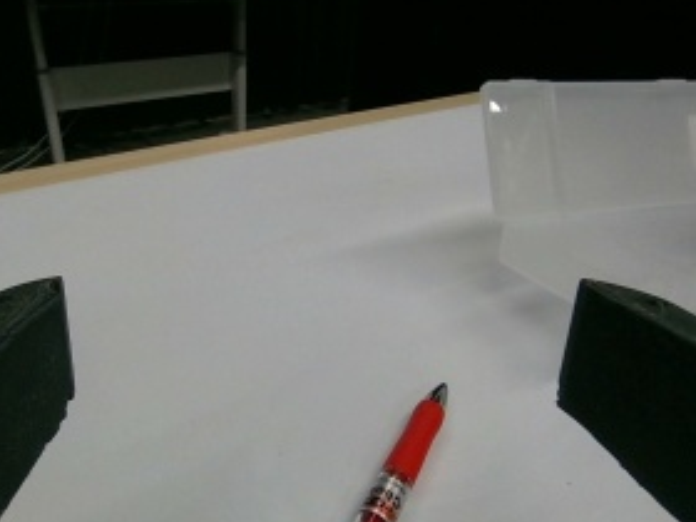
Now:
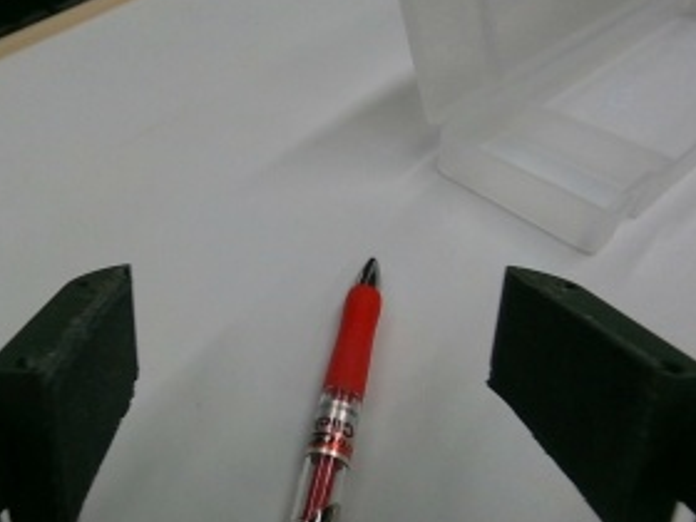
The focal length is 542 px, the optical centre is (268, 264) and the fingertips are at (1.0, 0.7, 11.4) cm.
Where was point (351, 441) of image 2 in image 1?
[397, 512]
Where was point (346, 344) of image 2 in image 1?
[408, 439]
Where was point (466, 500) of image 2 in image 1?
out of view
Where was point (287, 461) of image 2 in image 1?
[340, 514]
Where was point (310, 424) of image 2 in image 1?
[366, 492]
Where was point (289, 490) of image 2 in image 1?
out of view
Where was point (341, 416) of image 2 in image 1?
[394, 490]
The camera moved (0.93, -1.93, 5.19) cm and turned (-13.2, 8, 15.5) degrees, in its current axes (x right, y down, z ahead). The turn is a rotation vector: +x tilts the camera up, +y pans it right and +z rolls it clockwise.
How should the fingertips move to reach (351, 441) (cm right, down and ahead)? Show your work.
Match in image 1: (397, 512)
Lens distortion: small
Without the rotation = (397, 512) rotated by (13.2, -8, -15.5) degrees = (353, 341)
Disparity in y = 341 - 441 = -100 px
Pixels from centre = 341 - 264 = 77 px
Depth = (focal length × move down - pixels from centre × move ahead) / disparity = (542 × (-1.93) - 77 × 5.19) / (-100) = (-1046.06 - 399.63) / (-100) = -1445.69 / (-100) = 14.5 cm
Right of the camera = (x - centre x) × depth / focal length = (351 - 268) × 14.5 / 542 = 2.2 cm
Down from the camera = (y - centre y) × depth / focal length = (441 - 264) × 14.5 / 542 = 4.7 cm
Offset = (right, down, depth) - fingertips = (2.2, 4.7, 14.5) - (1.0, 0.7, 11.4) = (1.2, 4.0, 3.1) cm
Between the fingers? no
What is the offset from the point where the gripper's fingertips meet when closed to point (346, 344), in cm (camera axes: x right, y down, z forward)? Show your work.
Match in image 1: (408, 439)
Lens distortion: small
Without the rotation = (408, 439) rotated by (13.2, -8, -15.5) degrees = (349, 276)
Disparity in y = 276 - 344 = -68 px
Pixels from centre = 276 - 264 = 12 px
Depth = (focal length × move down - pixels from centre × move ahead) / disparity = (542 × (-1.93) - 12 × 5.19) / (-68) = (-1046.06 - 62.28) / (-68) = -1108.34 / (-68) = 16.3 cm
Right of the camera = (x - centre x) × depth / focal length = (346 - 268) × 16.3 / 542 = 2.3 cm
Down from the camera = (y - centre y) × depth / focal length = (344 - 264) × 16.3 / 542 = 2.4 cm
Offset = (right, down, depth) - fingertips = (2.3, 2.4, 16.3) - (1.0, 0.7, 11.4) = (1.3, 1.7, 4.9) cm
Between the fingers? no
